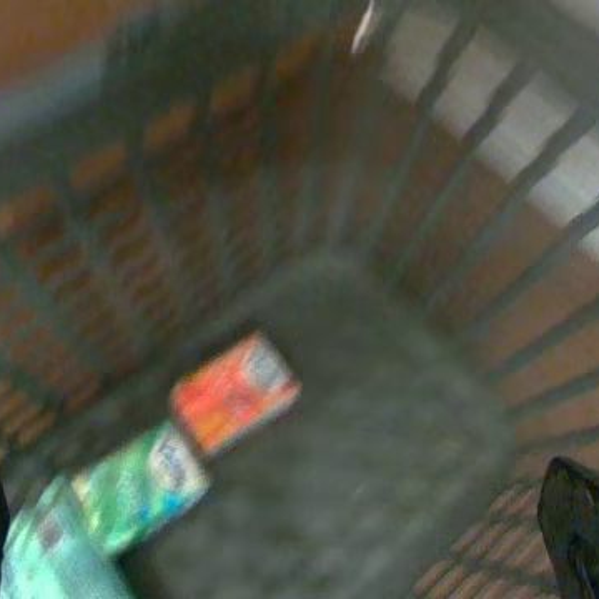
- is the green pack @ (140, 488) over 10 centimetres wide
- No
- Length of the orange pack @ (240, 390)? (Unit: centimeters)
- 8.1 centimetres
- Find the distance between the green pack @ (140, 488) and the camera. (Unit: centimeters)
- 34.7 centimetres
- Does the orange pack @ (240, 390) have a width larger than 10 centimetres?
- No
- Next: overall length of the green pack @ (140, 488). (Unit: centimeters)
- 7.6 centimetres
